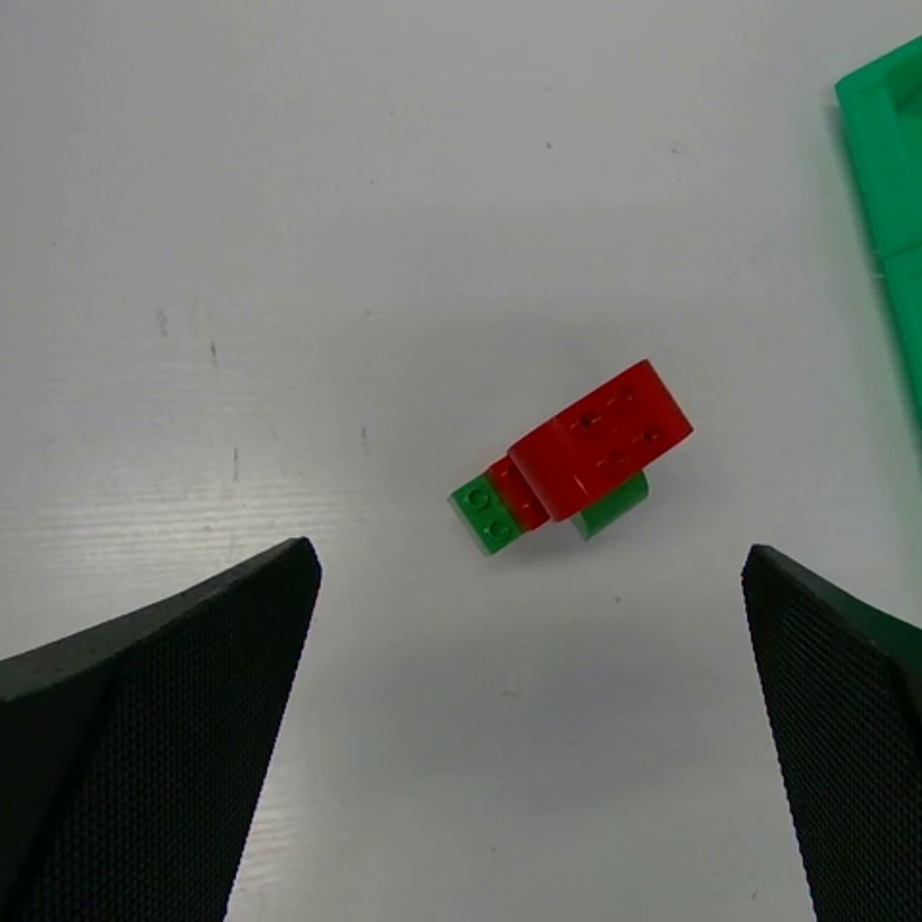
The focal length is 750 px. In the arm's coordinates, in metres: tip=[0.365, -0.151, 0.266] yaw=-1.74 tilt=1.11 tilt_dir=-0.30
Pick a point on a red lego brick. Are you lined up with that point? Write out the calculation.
Red lego brick: at (617, 431)
Spot straight below the gripper: (424, 596)
Offset right in the image ≈ 0.050 m
Offset up in the image ≈ 0.052 m
Image right, in the arm's axes = (cos(yaw), sin(yaw)) = (cos(-1.74), sin(-1.74)) = (-0.168, -0.986)
Image up, in the arm's axes = (-sin(yaw), cos(yaw)) = (0.986, -0.168)
Move = offset right × image right + offset up × image up = 0.050 × (-0.168, -0.986) + 0.052 × (0.986, -0.168) = (0.043, -0.058) m
New position = tip + move = (0.365, -0.151) + (0.043, -0.058) = (0.408, -0.209) m
Length of the move = √(0.043² + (-0.058)²) = 0.072 m
Lined up (within 0.02 m)? 0.072 ≥ 0.02, so no
